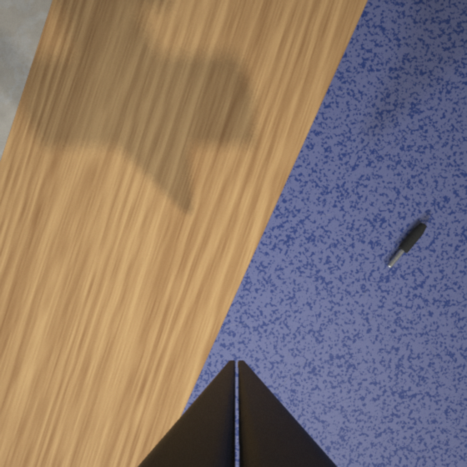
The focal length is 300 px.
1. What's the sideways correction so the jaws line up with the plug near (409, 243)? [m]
Roughly 0.14 m to the right.
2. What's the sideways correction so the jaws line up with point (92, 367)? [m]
Roughly 0.12 m to the left.
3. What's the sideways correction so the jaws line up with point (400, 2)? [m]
Roughly 0.14 m to the right.
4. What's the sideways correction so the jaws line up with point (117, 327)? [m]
Roughly 0.10 m to the left.
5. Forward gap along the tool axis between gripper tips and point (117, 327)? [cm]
That'd be 12 cm.
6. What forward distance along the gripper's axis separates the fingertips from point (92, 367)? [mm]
120 mm or so.
